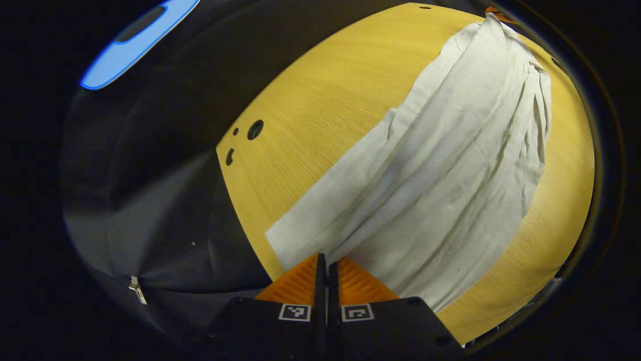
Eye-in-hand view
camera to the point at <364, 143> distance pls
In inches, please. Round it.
9

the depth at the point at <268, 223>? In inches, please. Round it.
11

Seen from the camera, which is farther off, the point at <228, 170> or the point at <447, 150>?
point at <228, 170>

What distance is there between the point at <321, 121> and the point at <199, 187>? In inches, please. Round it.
17

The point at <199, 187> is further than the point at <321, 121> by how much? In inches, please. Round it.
7

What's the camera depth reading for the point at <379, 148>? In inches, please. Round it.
8

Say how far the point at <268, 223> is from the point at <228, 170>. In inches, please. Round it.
9

